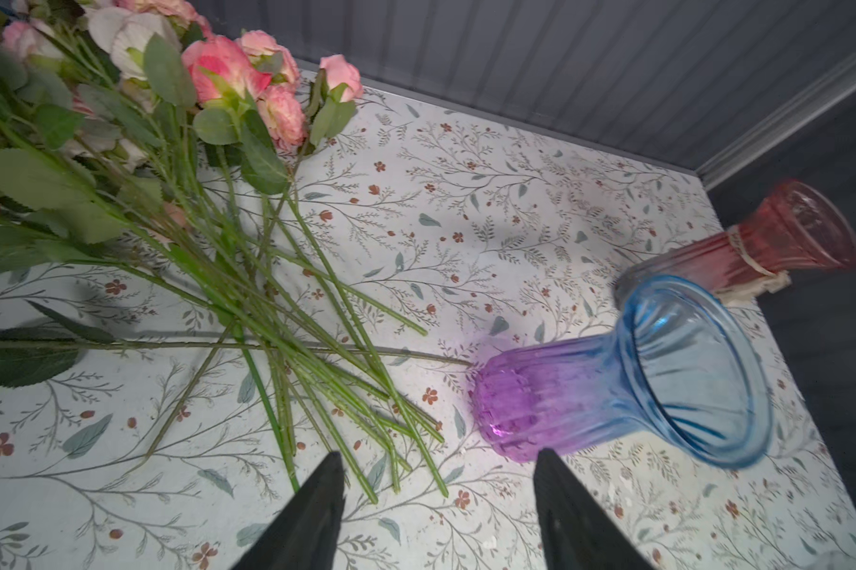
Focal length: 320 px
Query: Which side of the red vase located at column 753, row 252, right or left from the camera's view, can a gripper come in from sideways with no risk of bumping the flowers located at column 228, row 278?
Result: right
Query: To get the flowers located at column 228, row 278 sliding toward the red vase located at column 753, row 252, which side of it do I hit, right or left, camera view?
Result: left
